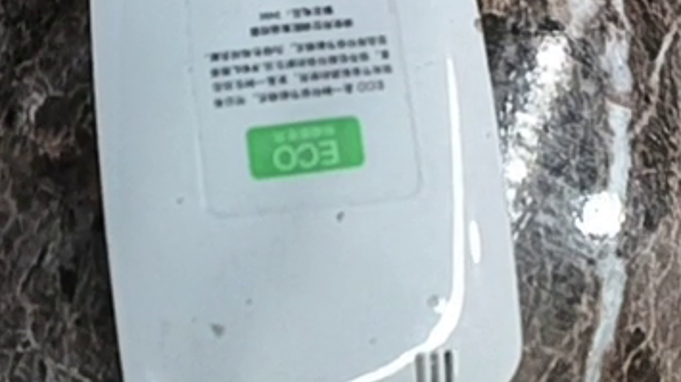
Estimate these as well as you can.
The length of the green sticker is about 1.5 centimeters.
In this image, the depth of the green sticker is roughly 8.4 centimeters.
